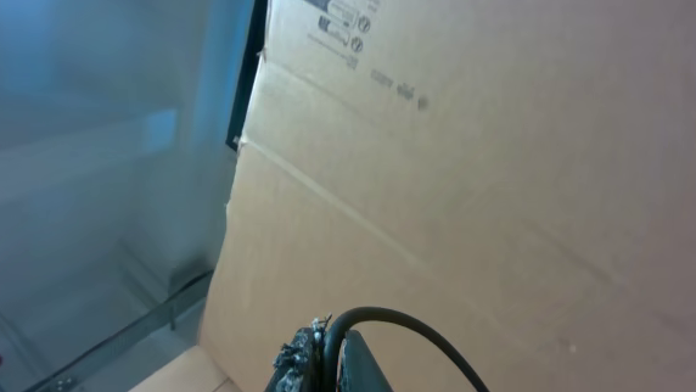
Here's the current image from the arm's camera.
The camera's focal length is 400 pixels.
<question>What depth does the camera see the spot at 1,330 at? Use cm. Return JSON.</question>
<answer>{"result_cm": 308.9}</answer>
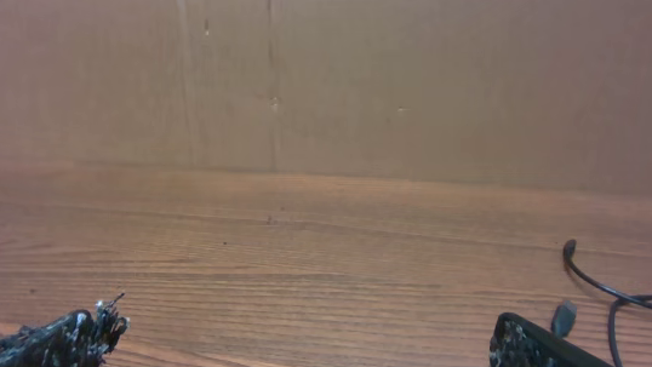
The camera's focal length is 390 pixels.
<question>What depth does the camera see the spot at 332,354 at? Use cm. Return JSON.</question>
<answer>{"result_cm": 31.7}</answer>
